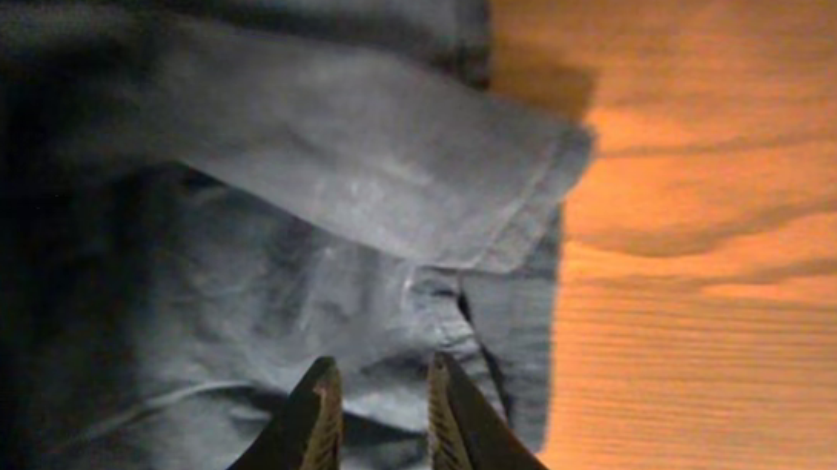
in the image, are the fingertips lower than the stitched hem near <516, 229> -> yes
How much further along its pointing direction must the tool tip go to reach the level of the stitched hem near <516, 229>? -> 8.8 cm
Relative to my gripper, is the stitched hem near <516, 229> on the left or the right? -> right
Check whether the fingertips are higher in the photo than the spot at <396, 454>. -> yes
